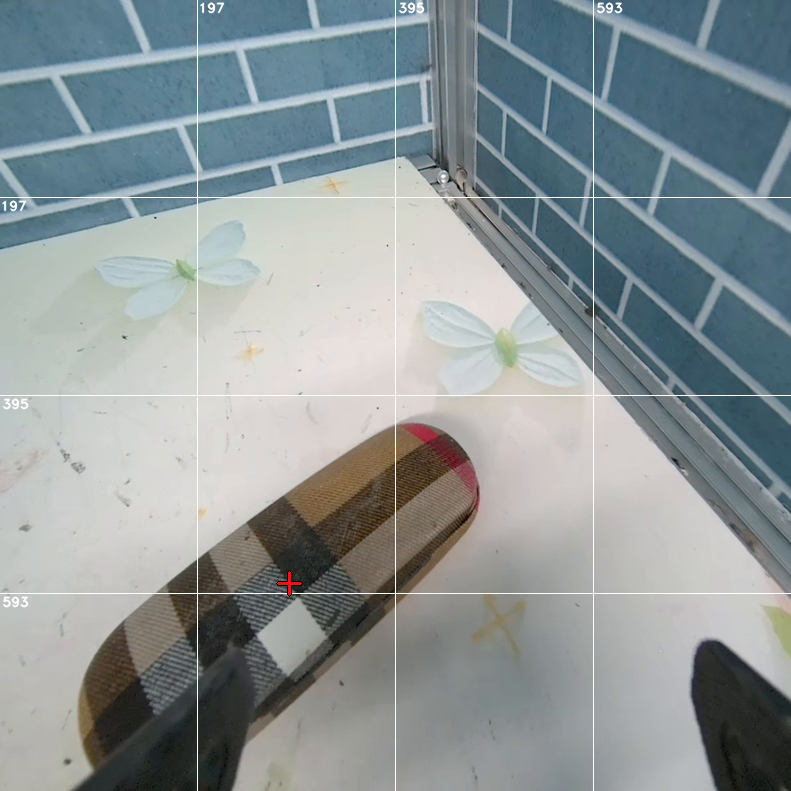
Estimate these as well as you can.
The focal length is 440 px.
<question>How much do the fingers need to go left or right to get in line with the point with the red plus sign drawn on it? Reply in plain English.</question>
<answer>The side offset from the fingertips to the point with the red plus sign drawn on it works out to 6 centimeters left.</answer>
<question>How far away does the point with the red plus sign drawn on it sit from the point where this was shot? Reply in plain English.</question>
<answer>The distance from the camera to the point with the red plus sign drawn on it is 16 centimeters.</answer>
